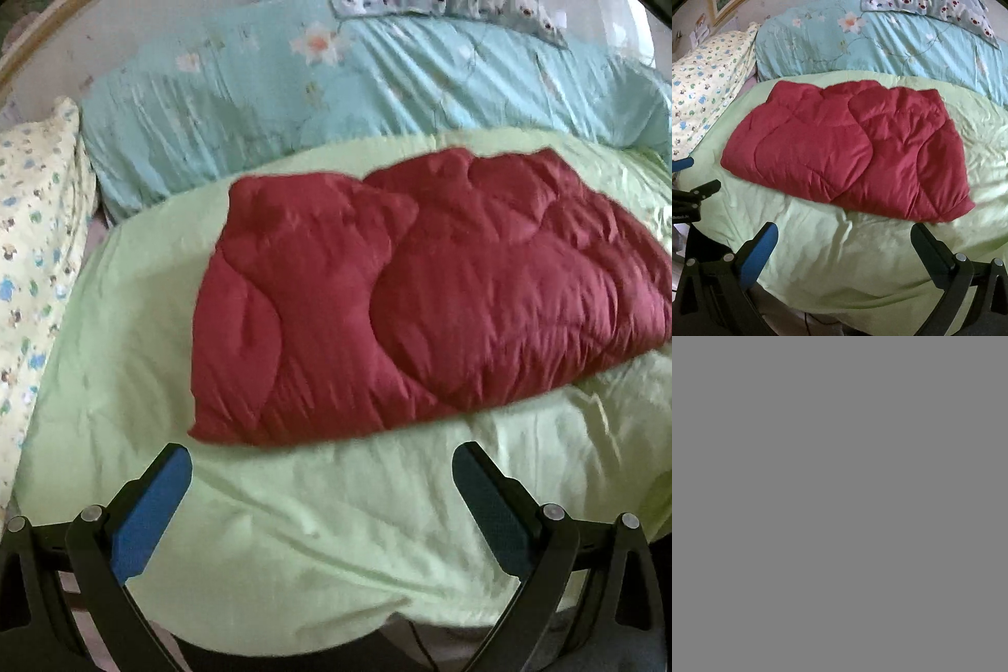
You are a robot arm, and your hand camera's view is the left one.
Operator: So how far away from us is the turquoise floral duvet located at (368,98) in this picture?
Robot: 533 millimeters.
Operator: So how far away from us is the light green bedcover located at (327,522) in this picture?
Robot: 250 millimeters.
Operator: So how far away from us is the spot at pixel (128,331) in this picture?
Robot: 464 millimeters.
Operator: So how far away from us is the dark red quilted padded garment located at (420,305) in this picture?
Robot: 241 millimeters.
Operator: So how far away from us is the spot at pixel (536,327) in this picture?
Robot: 215 millimeters.
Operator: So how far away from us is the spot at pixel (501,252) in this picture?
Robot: 253 millimeters.
